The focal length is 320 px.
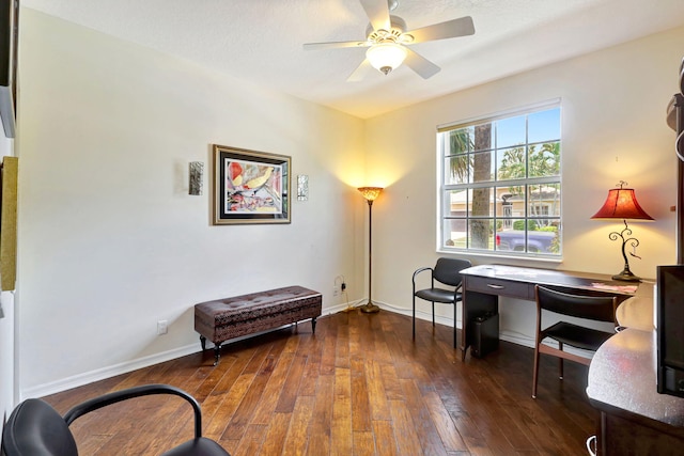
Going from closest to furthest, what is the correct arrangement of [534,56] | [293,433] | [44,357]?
1. [293,433]
2. [44,357]
3. [534,56]

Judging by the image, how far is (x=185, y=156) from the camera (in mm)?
2891

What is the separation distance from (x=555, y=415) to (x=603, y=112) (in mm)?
2435

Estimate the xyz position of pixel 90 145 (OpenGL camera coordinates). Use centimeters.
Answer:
(-190, 62, -240)

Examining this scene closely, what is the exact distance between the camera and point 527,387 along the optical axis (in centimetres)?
234

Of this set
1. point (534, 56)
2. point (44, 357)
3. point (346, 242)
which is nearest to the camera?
point (44, 357)

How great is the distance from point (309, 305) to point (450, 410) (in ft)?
5.54

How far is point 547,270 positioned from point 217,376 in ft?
9.94

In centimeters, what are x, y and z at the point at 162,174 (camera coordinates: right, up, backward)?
(-156, 47, -277)

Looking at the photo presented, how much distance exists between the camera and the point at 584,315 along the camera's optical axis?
2.01 meters

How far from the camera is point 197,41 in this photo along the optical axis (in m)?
2.55

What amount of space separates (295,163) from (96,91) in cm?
190

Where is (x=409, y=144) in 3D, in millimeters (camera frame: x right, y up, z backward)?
(871, 1070, -4070)

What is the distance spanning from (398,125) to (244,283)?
9.07 ft

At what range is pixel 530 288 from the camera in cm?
246

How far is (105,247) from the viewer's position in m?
2.47

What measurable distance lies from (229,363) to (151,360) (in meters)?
0.66

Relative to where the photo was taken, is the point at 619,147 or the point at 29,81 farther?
the point at 619,147

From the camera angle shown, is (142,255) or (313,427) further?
(142,255)

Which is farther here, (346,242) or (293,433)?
(346,242)

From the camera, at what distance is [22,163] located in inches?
83.7

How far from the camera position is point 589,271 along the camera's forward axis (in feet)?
9.12

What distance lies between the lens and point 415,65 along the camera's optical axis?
2305mm
